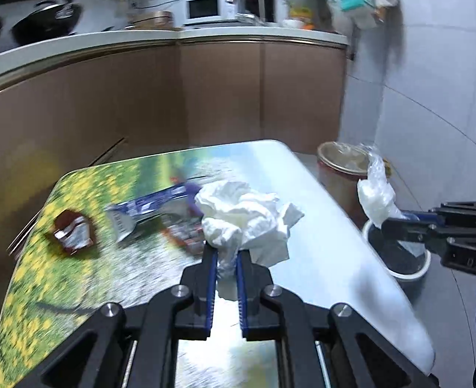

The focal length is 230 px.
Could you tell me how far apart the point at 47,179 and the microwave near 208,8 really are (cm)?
158.9 centimeters

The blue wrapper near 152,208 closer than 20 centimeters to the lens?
Nope

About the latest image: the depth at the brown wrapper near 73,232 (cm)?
28.5 centimeters

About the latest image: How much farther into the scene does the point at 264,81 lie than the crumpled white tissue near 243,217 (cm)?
97.0 centimeters

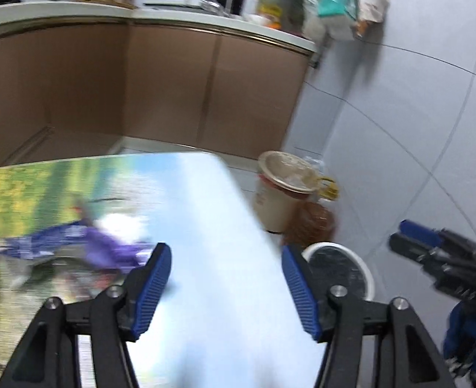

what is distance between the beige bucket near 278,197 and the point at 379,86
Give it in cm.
58.2 centimeters

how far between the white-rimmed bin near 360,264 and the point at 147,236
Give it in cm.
61.2 centimeters

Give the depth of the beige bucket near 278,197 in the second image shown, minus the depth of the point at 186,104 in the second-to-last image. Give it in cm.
-36.4 centimeters

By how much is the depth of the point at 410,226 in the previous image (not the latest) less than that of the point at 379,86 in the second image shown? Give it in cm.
49.4 centimeters

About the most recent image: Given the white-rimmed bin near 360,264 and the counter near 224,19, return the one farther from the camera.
The counter

